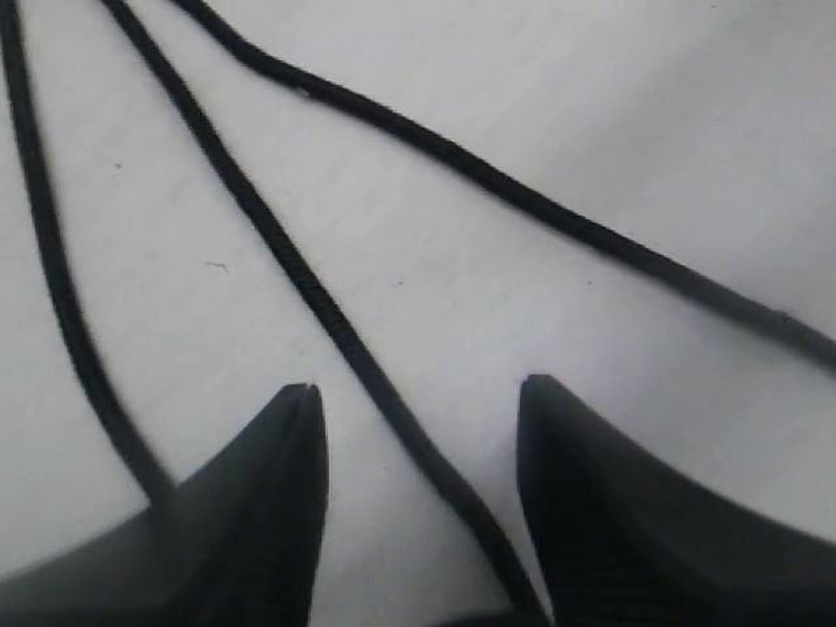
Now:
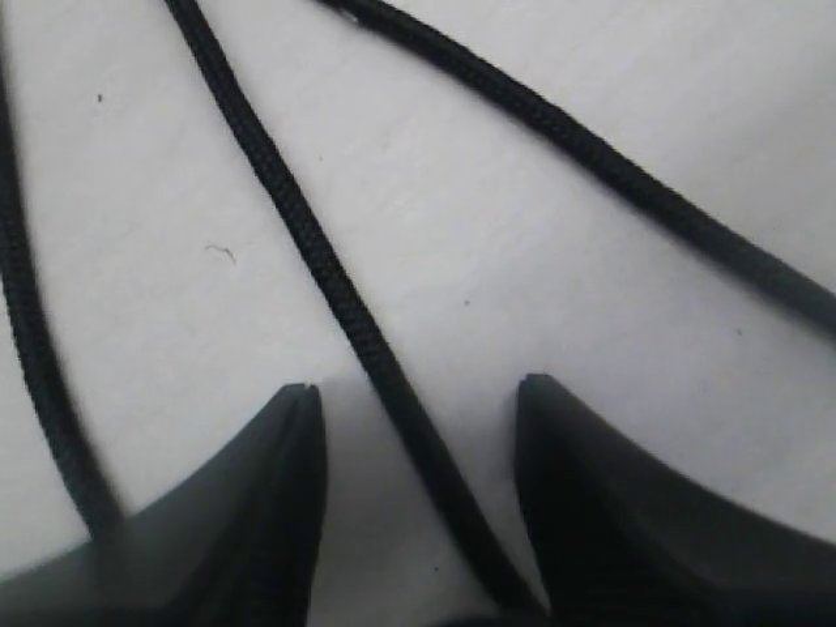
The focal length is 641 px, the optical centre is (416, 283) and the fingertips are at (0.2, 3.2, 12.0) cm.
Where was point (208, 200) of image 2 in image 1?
[205, 231]
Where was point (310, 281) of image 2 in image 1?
[291, 286]
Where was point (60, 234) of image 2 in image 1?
[93, 265]
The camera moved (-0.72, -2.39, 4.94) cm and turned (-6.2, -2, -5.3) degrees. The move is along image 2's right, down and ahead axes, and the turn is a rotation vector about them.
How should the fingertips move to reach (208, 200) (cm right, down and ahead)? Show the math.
Match in image 1: (205, 231)
Lens distortion: small
Without the rotation = (205, 231) rotated by (6.2, 2, 5.3) degrees = (235, 143)
Parallax in y = 143 − 200 = -57 px
Pixels from centre = 143 − 283 = -140 px
Depth = (focal length × move down − pixels from centre × move ahead) ÷ parallax = (641 × (-2.39) − (-140) × 4.94) ÷ (-57) = (-1531.99 − (-691.6)) ÷ (-57) = -840.39 ÷ (-57) = 14.7 cm
Right of the camera = (x − centre x) × depth ÷ focal length = (208 − 416) × 14.7 ÷ 641 = -4.8 cm
Down from the camera = (y − centre y) × depth ÷ focal length = (200 − 283) × 14.7 ÷ 641 = -1.9 cm
Offset = (right, down, depth) − fingertips = (-4.8, -1.9, 14.7) − (0.2, 3.2, 12.0) = (-5.0, -5.1, 2.7) cm
Between the fingers? no
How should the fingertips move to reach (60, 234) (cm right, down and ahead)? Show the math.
Match in image 1: (93, 265)
Lens distortion: small
Without the rotation = (93, 265) rotated by (6.2, 2, 5.3) degrees = (123, 167)
Parallax in y = 167 − 234 = -67 px
Pixels from centre = 167 − 283 = -116 px
Depth = (focal length × move down − pixels from centre × move ahead) ÷ parallax = (641 × (-2.39) − (-116) × 4.94) ÷ (-67) = (-1531.99 − (-573.04)) ÷ (-67) = -958.95 ÷ (-67) = 14.3 cm
Right of the camera = (x − centre x) × depth ÷ focal length = (60 − 416) × 14.3 ÷ 641 = -7.9 cm
Down from the camera = (y − centre y) × depth ÷ focal length = (234 − 283) × 14.3 ÷ 641 = -1.1 cm
Offset = (right, down, depth) − fingertips = (-7.9, -1.1, 14.3) − (0.2, 3.2, 12.0) = (-8.1, -4.3, 2.3) cm
Between the fingers? no
